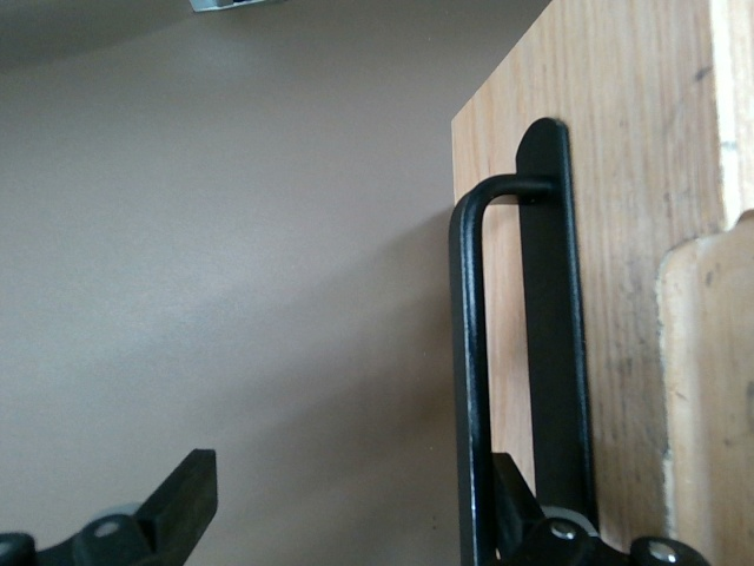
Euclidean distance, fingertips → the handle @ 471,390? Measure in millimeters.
53 millimeters
